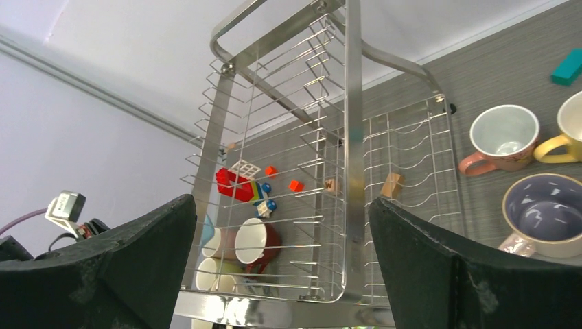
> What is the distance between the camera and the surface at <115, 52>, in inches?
Roughly 30 in from the viewpoint.
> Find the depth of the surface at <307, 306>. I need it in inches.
Somewhere near 9 in.
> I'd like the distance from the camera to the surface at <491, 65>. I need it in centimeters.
Around 57 cm.
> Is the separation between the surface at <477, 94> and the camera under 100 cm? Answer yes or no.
Yes
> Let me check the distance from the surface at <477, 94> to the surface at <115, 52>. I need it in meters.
Somewhere around 0.84 m.
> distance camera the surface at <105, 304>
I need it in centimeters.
The depth is 8 cm.
